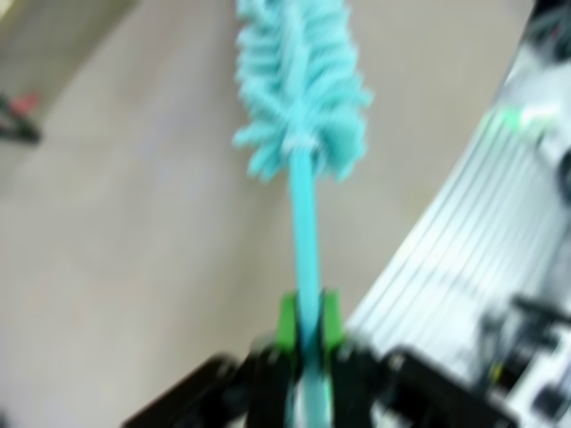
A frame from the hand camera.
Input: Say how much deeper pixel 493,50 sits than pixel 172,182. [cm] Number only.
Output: 6.0
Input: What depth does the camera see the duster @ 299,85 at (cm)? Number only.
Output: 12.7
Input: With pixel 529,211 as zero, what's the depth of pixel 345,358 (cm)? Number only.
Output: -47.2
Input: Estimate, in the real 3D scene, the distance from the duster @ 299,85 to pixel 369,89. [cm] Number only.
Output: 23.7
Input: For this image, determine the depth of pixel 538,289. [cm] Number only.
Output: 60.4
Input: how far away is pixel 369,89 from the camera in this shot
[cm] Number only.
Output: 33.0
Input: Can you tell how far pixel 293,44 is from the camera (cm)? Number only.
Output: 12.7
